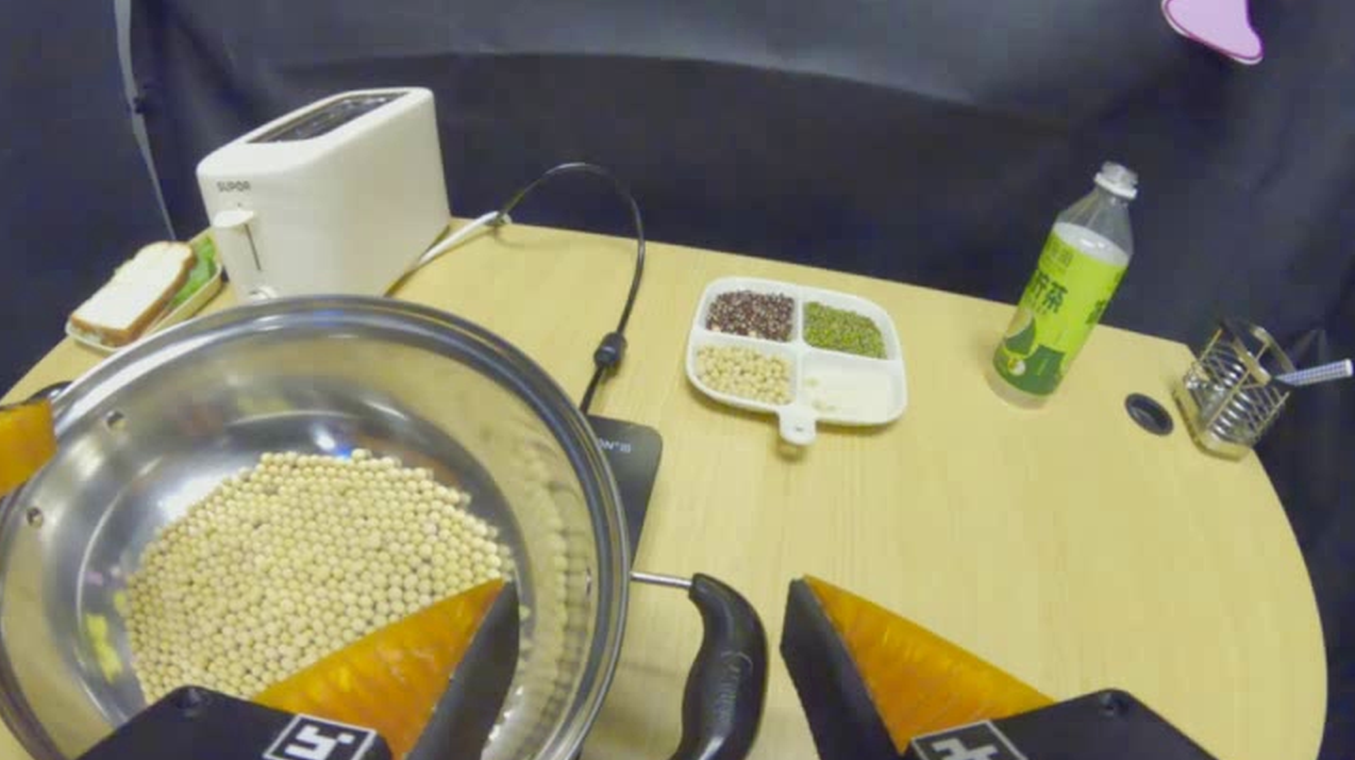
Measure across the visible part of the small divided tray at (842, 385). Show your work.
Physical span ≈ 16.1 cm
Opposite edges: (687, 344), (906, 385)
Apparent span = sqrt((906 - 687)^2 + (385 - 344)^2) = 223 px
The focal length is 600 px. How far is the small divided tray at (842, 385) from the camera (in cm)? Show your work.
Distance from the camera = focal length * physical span / apparent span = 600 * 16.1 / 223 = 43.3 cm
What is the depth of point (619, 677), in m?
0.240
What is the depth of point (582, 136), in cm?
58.0
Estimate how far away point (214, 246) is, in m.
0.447
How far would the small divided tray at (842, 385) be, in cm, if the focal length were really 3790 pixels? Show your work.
Distance from the camera = focal length * physical span / apparent span = 3790 * 16.1 / 223 = 273.6 cm
